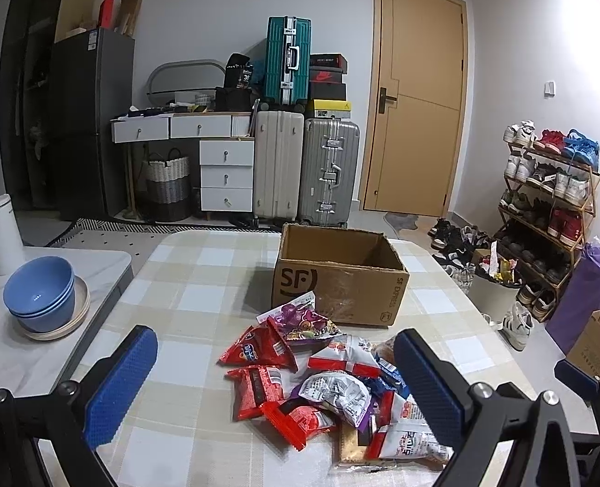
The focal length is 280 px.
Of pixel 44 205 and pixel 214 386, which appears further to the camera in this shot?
pixel 44 205

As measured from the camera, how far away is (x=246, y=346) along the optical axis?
37.3 cm

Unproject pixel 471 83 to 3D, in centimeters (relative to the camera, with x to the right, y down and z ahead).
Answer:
(198.9, -182.0, 241.0)

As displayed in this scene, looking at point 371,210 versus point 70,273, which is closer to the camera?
point 70,273

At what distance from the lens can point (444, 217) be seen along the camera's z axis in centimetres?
305.6

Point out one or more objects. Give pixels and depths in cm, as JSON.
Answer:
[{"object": "tabletop", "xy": [200, 299], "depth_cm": 51.0}]

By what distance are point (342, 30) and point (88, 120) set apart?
2370 millimetres

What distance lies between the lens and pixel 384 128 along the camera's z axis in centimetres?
256.5

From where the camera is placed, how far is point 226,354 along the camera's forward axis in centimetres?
38.7

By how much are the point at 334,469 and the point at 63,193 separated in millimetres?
2849

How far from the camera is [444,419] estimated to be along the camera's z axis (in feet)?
0.236

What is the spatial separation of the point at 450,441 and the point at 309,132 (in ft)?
6.838

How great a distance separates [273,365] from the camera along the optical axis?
0.364 m

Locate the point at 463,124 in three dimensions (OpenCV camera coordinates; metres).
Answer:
(1.858, -1.339, 2.607)

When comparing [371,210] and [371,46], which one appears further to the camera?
[371,210]

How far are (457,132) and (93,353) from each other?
11.270ft

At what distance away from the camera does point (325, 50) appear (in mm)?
2162

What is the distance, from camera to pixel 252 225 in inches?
86.65
